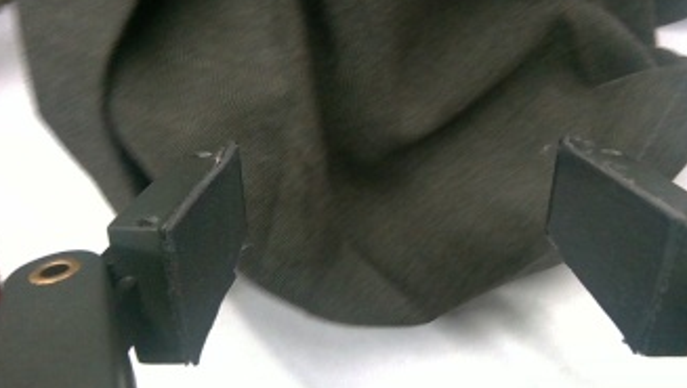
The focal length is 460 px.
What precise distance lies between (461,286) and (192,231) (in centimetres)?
9.7

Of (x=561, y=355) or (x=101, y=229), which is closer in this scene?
(x=561, y=355)

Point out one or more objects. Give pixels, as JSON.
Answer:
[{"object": "cloth", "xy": [383, 84]}]

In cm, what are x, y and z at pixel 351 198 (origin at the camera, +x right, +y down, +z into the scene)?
(0.3, 0.1, 17.0)

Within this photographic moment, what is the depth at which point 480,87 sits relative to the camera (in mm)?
169

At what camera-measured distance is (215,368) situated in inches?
6.37

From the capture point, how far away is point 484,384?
13.3cm

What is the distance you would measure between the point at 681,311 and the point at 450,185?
96 mm

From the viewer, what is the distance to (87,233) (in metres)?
0.208

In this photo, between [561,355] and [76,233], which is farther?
[76,233]

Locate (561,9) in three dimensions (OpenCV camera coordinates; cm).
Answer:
(8.5, -7.2, 17.0)

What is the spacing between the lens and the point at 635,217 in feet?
0.243

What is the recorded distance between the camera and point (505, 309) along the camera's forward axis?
5.52 inches

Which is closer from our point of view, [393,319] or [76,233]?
[393,319]

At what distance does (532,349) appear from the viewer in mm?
133

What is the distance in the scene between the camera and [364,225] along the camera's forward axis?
165 millimetres

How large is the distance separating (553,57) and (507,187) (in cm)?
6.1

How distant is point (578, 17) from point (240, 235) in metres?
0.152
